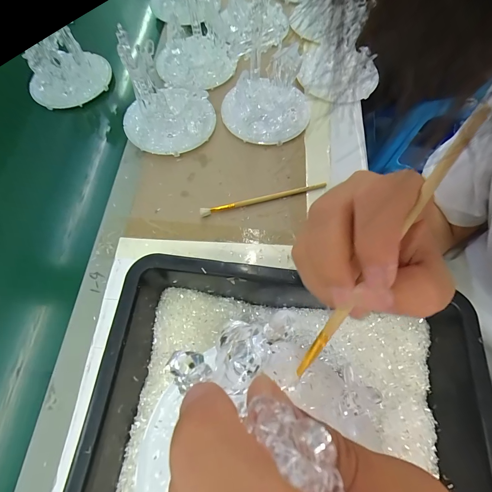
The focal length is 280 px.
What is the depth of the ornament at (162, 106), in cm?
36.4
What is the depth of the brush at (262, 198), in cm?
35.3
